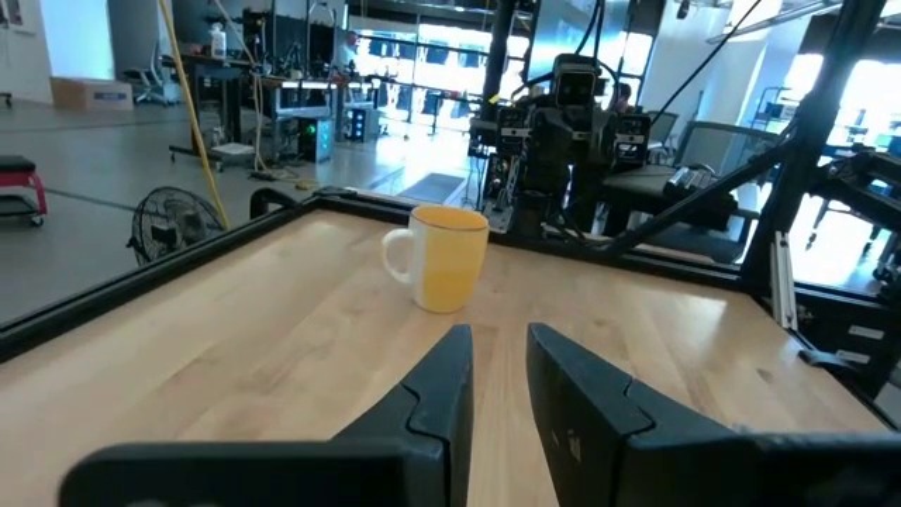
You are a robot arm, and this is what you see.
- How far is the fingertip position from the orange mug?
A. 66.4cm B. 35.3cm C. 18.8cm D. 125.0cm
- B
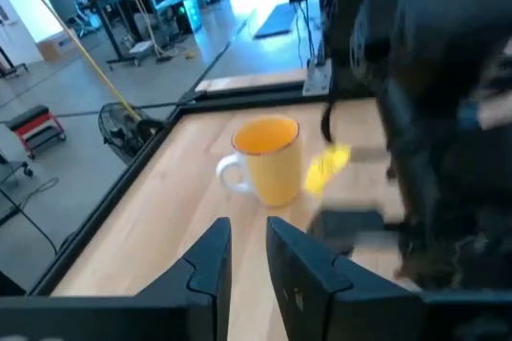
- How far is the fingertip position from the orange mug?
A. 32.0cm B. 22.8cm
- A
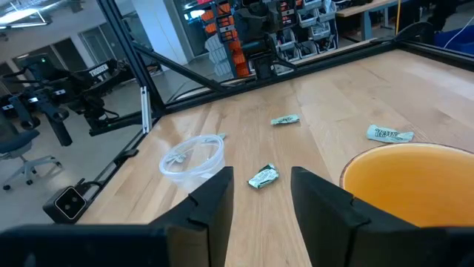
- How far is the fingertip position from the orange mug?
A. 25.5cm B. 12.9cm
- B
